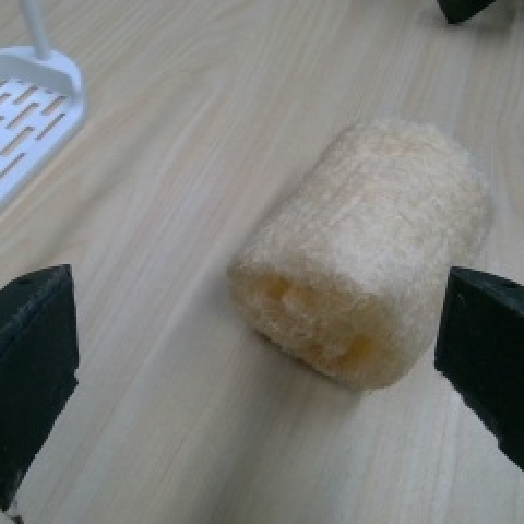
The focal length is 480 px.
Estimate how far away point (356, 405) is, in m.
0.164
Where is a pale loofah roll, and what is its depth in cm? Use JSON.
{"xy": [339, 267], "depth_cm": 12.0}
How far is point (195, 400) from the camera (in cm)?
16.4
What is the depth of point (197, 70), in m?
0.262
